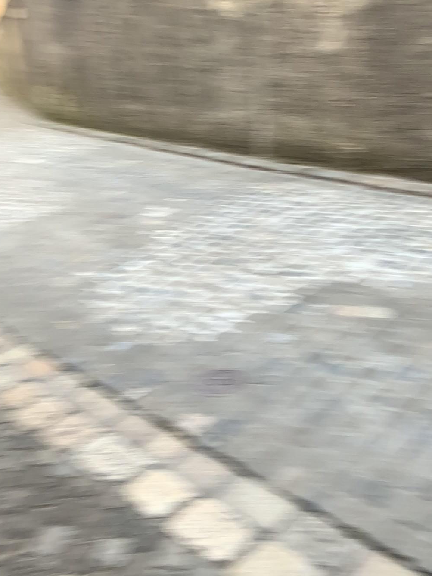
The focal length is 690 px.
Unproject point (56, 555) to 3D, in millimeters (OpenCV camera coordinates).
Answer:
(-412, 688, 1815)

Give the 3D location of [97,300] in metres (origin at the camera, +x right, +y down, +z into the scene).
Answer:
(-0.57, 0.06, 3.34)

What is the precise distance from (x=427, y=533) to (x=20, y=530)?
107 centimetres

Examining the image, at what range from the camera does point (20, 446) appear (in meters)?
2.28

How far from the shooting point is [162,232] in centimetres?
407

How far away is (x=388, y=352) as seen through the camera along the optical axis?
8.31ft

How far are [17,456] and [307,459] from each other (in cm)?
92

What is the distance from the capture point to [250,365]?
260cm

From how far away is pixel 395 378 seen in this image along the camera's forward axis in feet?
7.81

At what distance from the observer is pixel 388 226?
3.68 metres

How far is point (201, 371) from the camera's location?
260cm

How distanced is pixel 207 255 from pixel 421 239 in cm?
109

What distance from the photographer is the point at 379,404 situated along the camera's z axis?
2.26m

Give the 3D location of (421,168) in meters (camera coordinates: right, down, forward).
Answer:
(1.27, -0.74, 4.22)

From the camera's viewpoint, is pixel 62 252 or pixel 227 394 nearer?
pixel 227 394

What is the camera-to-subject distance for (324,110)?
472cm

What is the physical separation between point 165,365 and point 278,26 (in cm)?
310

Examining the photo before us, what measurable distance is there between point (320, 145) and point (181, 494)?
11.1ft

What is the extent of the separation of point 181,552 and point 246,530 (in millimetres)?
176
